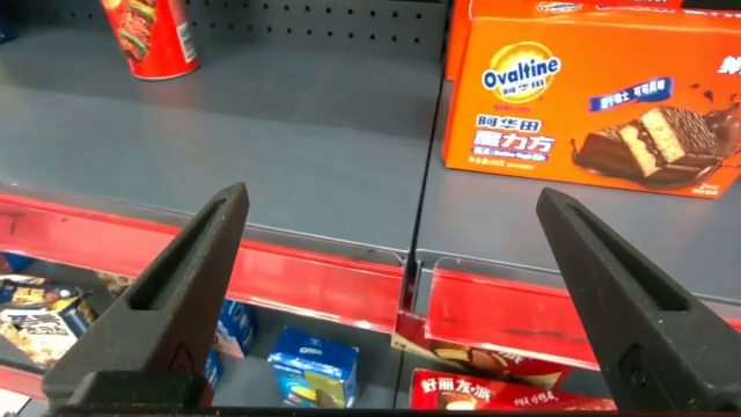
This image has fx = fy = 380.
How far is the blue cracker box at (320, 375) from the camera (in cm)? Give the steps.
Real span ≈ 11.5 cm
Opposite edges: (268, 359), (355, 386)
Span in pixels = √((355 − 268)² + (386 − 359)²) = 91 px
Depth = focal length × real span ÷ span in pixels = 380 × 11.5 ÷ 91 = 48.0 cm
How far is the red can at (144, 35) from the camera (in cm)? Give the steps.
Real span ≈ 6.5 cm
Opposite edges: (120, 44), (186, 22)
Span in pixels = √((186 − 120)² + (44 − 22)²) = 70 px
Depth = focal length × real span ÷ span in pixels = 380 × 6.5 ÷ 70 = 35.3 cm
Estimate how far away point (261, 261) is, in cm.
22.3
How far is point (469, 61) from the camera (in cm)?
21.6
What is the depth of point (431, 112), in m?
0.335
